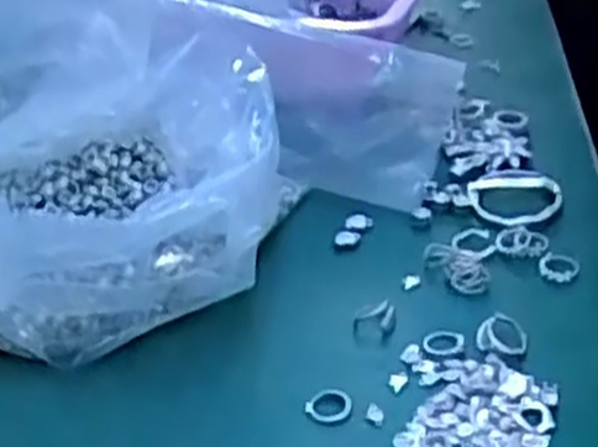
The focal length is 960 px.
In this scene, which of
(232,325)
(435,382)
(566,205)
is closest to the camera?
(435,382)

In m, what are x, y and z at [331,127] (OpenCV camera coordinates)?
(0.022, -0.064, 0.649)

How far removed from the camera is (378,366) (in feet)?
1.594

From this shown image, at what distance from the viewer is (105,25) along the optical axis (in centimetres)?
55.2

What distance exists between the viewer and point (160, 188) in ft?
1.794

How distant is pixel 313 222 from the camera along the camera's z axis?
60.5 cm

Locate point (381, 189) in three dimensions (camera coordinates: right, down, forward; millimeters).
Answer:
(53, -22, 623)

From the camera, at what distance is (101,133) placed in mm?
568

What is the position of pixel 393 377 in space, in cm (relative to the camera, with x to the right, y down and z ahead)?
(4.7, 7.7, 47.9)

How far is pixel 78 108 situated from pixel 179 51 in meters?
0.066

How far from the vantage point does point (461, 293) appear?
53.9 centimetres

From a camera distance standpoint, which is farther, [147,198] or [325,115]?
[325,115]

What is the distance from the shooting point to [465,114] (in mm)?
689

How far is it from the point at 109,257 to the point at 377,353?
146 millimetres

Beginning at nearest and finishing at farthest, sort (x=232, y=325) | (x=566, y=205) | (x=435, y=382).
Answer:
(x=435, y=382) < (x=232, y=325) < (x=566, y=205)

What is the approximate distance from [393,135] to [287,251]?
116 mm

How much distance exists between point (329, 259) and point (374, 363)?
103mm

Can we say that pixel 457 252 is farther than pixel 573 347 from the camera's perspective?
Yes

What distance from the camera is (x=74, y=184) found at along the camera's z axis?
0.550 metres

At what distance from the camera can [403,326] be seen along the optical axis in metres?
0.509

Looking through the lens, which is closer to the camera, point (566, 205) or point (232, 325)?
point (232, 325)

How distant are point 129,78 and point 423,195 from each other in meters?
0.195

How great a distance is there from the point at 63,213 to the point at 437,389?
223 mm
